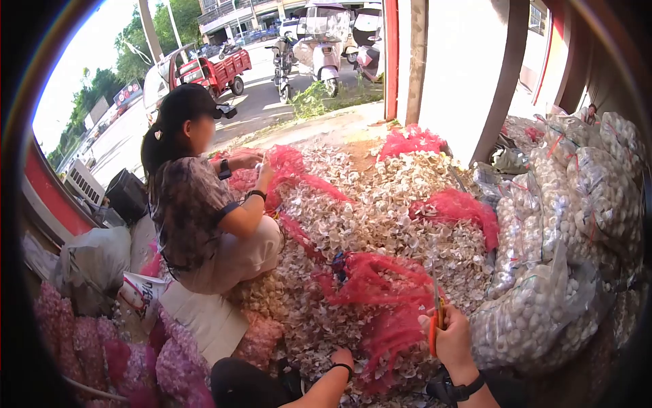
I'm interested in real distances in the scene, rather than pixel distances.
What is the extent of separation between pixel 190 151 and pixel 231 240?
0.348 meters

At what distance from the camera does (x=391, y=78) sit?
1.252 meters

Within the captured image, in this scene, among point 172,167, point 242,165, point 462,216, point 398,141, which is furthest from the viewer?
point 398,141

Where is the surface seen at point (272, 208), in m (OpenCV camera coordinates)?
(-0.352, -0.049, 1.085)

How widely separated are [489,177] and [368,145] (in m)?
0.884

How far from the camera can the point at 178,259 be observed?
1.787 ft

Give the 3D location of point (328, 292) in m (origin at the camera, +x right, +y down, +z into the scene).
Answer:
(-0.038, 0.284, 0.762)

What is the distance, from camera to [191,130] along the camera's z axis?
0.465 meters

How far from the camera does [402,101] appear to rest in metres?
1.352

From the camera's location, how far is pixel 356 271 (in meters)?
0.751

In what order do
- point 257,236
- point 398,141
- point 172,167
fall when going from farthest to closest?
1. point 398,141
2. point 257,236
3. point 172,167

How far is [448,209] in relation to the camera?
942mm

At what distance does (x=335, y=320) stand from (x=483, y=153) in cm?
128.8

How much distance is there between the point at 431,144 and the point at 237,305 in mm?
1437

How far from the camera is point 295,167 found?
4.288 ft

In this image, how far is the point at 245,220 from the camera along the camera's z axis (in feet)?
2.058

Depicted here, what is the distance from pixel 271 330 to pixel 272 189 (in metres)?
0.740

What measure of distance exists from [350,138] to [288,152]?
464 mm

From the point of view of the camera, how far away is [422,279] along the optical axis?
0.790 metres

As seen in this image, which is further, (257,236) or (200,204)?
(257,236)

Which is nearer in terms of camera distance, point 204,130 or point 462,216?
point 204,130

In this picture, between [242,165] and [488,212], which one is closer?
[242,165]

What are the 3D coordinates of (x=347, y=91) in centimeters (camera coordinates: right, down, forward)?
(13.5, -183.9, 267.6)
